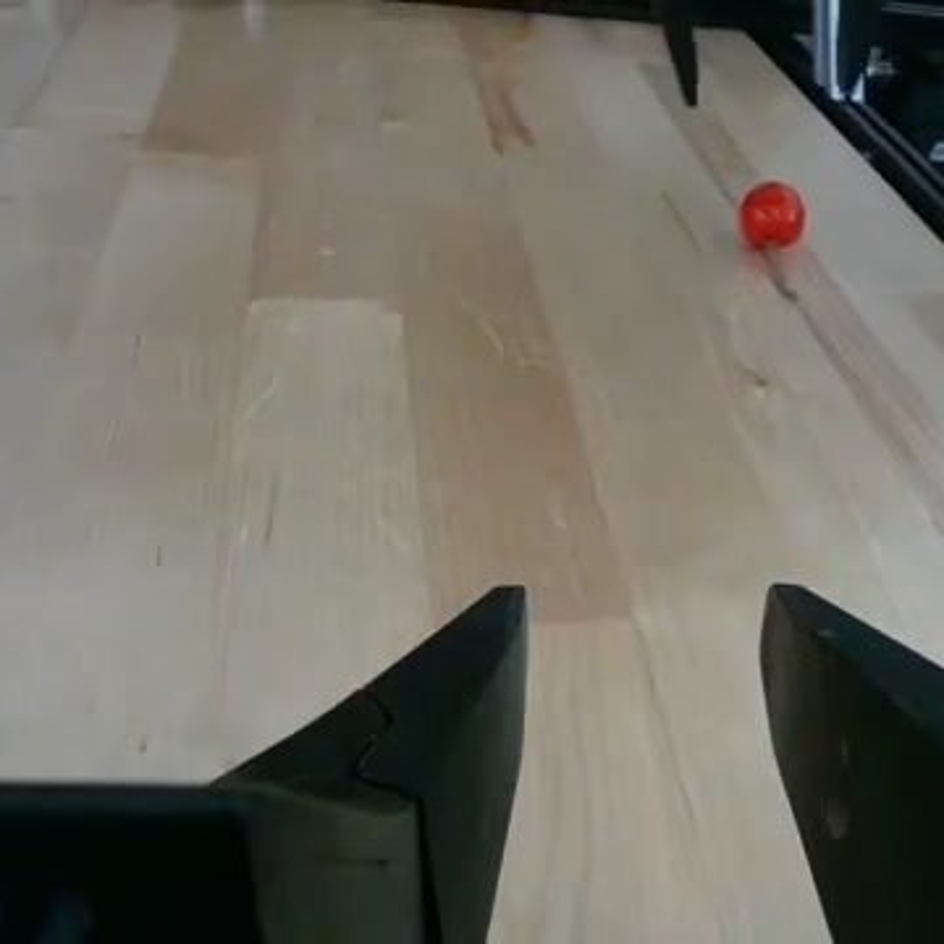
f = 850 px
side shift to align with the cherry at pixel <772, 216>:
right 7.4cm
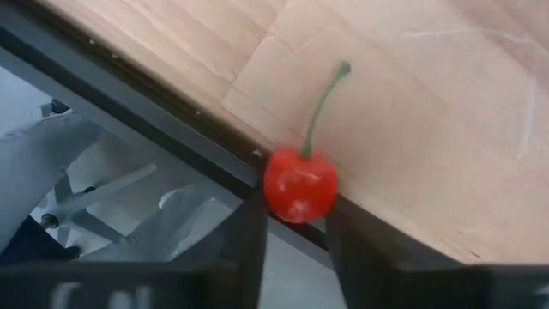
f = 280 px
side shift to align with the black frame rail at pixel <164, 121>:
left 5.1cm
